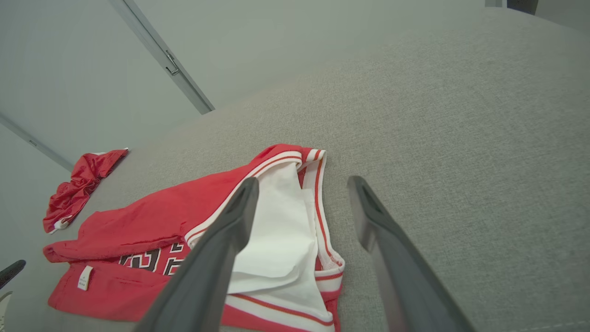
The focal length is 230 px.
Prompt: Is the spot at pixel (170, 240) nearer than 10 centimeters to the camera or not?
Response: no

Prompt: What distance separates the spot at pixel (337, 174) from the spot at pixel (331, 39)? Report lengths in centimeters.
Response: 59.7

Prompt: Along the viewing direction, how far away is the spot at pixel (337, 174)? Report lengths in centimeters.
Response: 22.9

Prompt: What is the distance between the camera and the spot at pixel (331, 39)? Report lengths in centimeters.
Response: 67.9

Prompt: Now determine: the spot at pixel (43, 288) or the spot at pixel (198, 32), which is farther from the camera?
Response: spot at pixel (198, 32)

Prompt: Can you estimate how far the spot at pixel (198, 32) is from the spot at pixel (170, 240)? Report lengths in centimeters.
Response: 68.3

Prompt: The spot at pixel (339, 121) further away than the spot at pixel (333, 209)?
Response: yes

